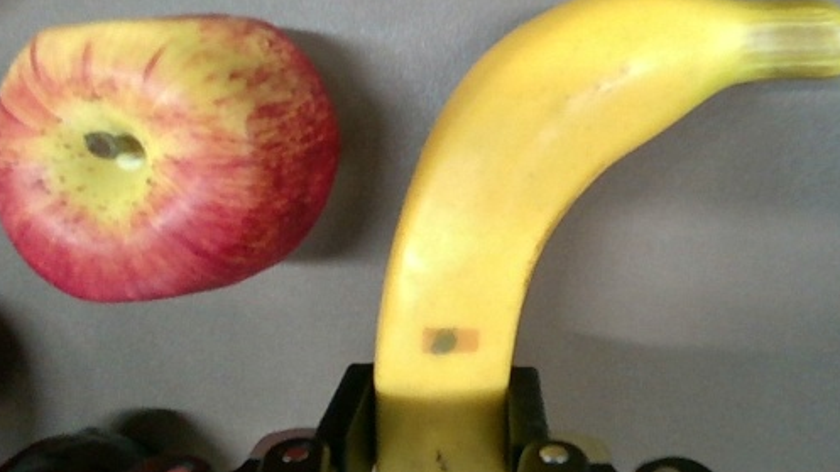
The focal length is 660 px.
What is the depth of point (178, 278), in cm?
13.6
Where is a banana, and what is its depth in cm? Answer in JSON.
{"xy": [590, 78], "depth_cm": 13.6}
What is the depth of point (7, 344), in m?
0.215
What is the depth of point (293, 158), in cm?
14.7
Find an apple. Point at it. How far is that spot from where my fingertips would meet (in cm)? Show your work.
Where the fingertips would meet: pixel (440, 427), depth ≈ 16.4 cm
Apple: pixel (163, 148), depth ≈ 13.2 cm
Ahead = object depth - fingertip depth = 13.2 - 16.4 = -3.2 cm
Right of the fingertips ≈ -5.4 cm
Down from the fingertips ≈ -6.9 cm
Distance = √(ahead² + right² + down²) = √((-3.2)² + (-5.4)² + (-6.9)²) = 9.3 cm
